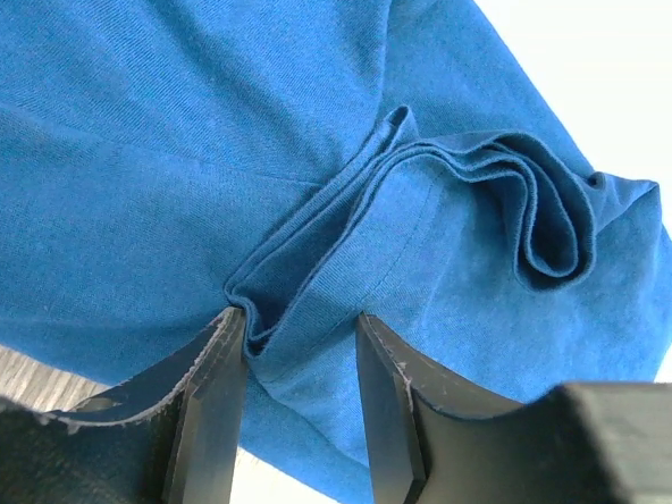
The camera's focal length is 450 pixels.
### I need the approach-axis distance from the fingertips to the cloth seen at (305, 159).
Approx. 0.037 m

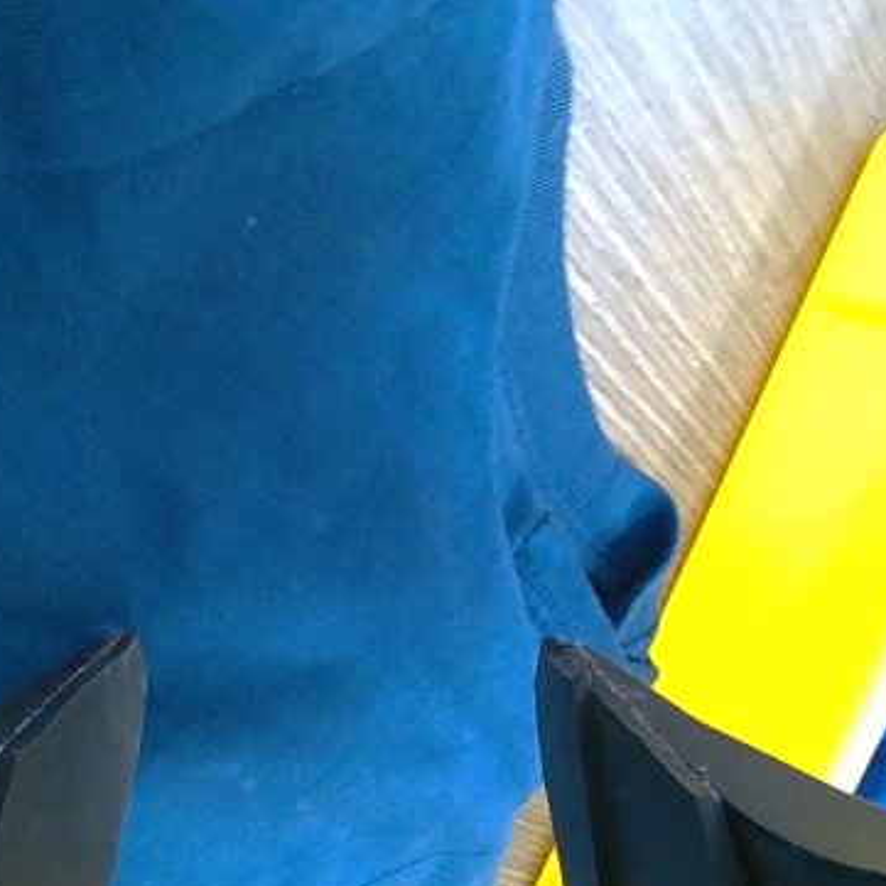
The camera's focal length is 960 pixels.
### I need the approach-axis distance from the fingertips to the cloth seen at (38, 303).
Approx. 0.021 m

